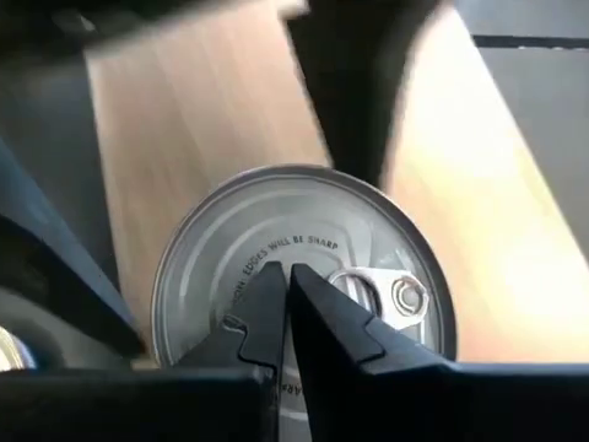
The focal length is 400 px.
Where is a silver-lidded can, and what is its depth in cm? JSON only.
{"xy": [295, 214], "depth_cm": 11.4}
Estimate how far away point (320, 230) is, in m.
0.113
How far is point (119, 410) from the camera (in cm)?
3.4
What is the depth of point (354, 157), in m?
0.129
